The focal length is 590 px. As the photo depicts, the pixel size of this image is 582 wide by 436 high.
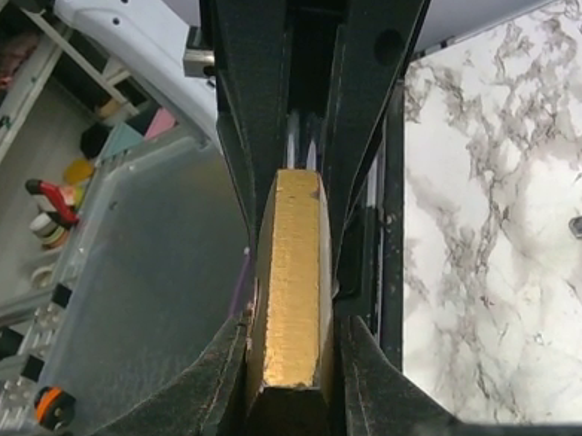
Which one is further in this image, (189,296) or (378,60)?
(189,296)

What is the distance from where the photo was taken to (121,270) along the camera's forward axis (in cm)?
83.9

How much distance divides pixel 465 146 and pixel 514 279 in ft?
0.572

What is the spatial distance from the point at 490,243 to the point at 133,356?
17.35 inches

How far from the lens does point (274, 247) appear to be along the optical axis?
0.104 m

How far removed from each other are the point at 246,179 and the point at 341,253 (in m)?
0.424

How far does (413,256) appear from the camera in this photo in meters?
0.547

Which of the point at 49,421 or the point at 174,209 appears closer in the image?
the point at 49,421

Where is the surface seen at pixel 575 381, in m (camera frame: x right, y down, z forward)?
(0.200, 0.115, 0.391)

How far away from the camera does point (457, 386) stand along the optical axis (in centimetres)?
44.2

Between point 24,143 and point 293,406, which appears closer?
point 293,406

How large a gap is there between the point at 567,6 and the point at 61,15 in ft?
1.675

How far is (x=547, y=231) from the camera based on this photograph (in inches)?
18.76

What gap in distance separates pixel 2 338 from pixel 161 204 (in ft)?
1.079

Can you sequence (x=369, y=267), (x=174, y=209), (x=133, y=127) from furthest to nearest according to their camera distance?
(x=133, y=127)
(x=174, y=209)
(x=369, y=267)

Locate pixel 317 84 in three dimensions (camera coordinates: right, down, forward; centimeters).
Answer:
(0.8, -3.7, 16.5)

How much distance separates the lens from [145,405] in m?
0.089

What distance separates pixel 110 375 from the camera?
708 millimetres

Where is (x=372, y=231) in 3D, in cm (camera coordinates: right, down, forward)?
(8.4, 1.4, 59.5)

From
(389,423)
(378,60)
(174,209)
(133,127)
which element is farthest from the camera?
(133,127)

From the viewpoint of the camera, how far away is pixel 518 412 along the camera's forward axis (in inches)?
15.83

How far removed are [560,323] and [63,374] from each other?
62.1 centimetres

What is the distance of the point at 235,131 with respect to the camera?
0.179 m
